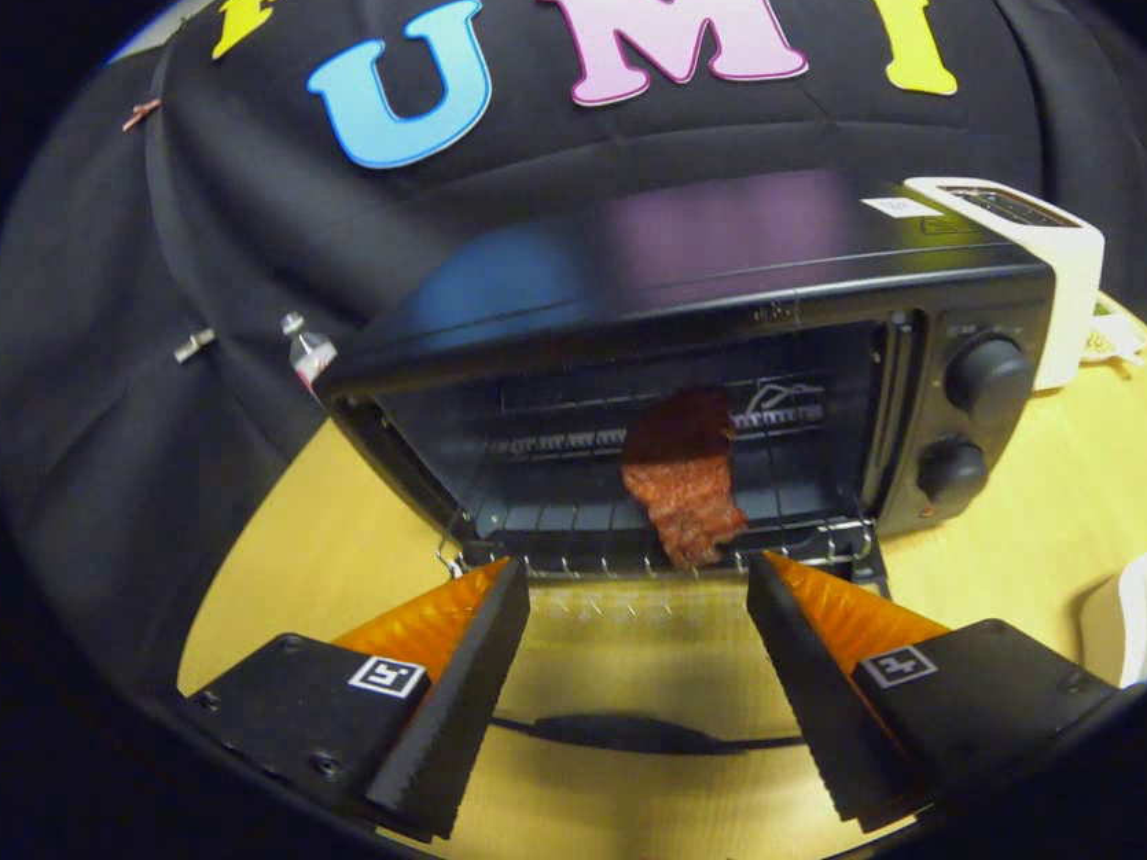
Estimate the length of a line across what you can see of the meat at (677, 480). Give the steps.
Physical span ≈ 5.1 cm
Edge pixels: (625, 488), (731, 472)
Apparent span = √((731 - 625)² + (488 - 472)²) = 107 px
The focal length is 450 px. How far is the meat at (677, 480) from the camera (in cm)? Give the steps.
Depth = focal length × physical span / apparent span = 450 × 5.1 / 107 = 21.4 cm
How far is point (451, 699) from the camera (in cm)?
6.2
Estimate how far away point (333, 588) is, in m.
0.286
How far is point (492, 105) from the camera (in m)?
0.494
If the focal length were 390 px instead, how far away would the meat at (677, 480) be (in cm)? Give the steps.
Depth = focal length × physical span / apparent span = 390 × 5.1 / 107 = 18.6 cm
